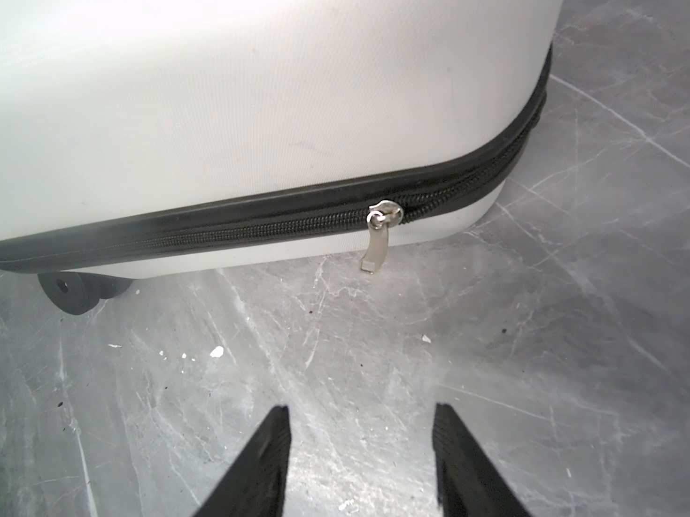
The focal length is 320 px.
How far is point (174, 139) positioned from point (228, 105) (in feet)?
0.080

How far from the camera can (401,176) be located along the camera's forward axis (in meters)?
0.121

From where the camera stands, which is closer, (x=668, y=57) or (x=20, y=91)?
(x=20, y=91)

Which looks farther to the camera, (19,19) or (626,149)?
(626,149)

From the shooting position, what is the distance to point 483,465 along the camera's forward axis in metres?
0.068

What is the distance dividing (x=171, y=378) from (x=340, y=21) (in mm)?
308

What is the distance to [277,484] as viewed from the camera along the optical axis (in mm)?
86

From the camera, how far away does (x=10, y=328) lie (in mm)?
396

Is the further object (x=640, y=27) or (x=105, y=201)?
(x=640, y=27)

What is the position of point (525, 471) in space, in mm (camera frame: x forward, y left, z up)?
(184, -104, -115)

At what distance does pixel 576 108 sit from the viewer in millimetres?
211

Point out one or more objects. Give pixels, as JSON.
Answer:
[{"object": "zipper band", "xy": [228, 228]}]

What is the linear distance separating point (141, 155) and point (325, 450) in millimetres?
207

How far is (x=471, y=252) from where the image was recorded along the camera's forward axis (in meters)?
0.219

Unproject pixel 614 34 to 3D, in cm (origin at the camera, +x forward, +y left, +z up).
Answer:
(21.1, -19.5, 15.3)

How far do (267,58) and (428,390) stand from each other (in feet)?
0.657

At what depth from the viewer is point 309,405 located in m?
0.240

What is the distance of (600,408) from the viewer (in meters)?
0.176
